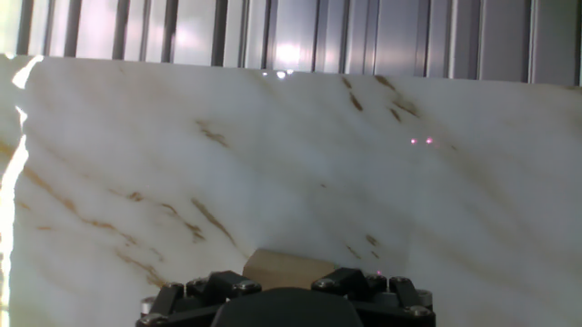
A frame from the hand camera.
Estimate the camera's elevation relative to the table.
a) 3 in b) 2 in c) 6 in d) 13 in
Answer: d
